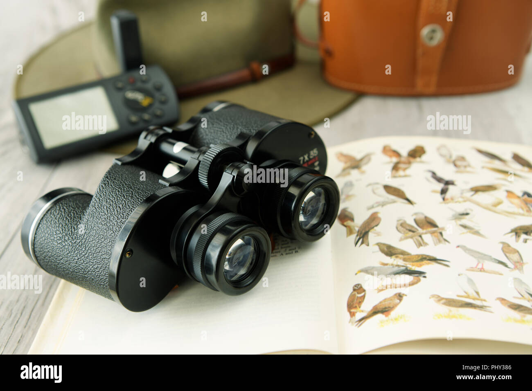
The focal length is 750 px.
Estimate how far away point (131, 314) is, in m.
0.369
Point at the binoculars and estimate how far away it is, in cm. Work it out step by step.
Pixel: (187, 208)
Opposite edges: (32, 259), (325, 163)
Size in pixels = √((325 - 32)² + (259 - 163)²) = 308 px
Actual size ≈ 15.4 cm
Depth = focal length · actual size / size in pixels = 750 · 15.4 / 308 = 37.5 cm
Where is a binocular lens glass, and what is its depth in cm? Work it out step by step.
Pixel: (240, 258)
Opposite edges: (230, 281), (250, 237)
Size in pixels = √((250 - 230)² + (281 - 237)²) = 48 px
Actual size ≈ 2.4 cm
Depth = focal length · actual size / size in pixels = 750 · 2.4 / 48 = 37.5 cm
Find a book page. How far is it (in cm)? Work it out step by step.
Pixel: (206, 314)
Opposite edges: (36, 337), (332, 299)
Size in pixels = √((332 - 36)² + (337 - 299)²) = 298 px
Actual size ≈ 14.4 cm
Depth = focal length · actual size / size in pixels = 750 · 14.4 / 298 = 36.2 cm
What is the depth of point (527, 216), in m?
0.410
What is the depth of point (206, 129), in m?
0.424
